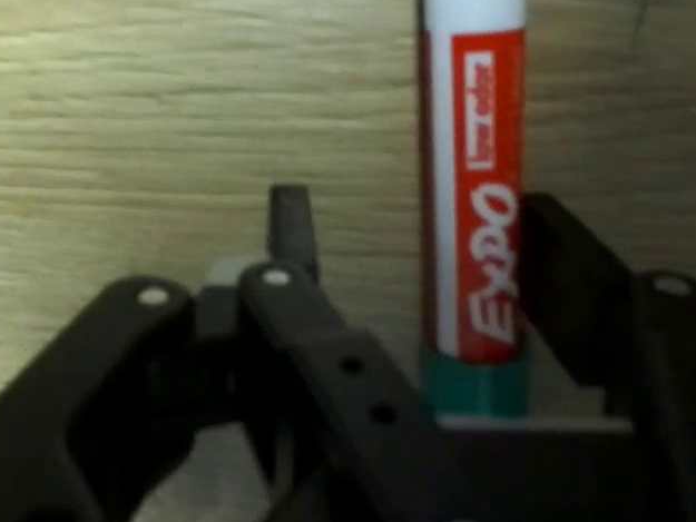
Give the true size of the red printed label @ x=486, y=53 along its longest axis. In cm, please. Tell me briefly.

It measures roughly 7 centimetres.

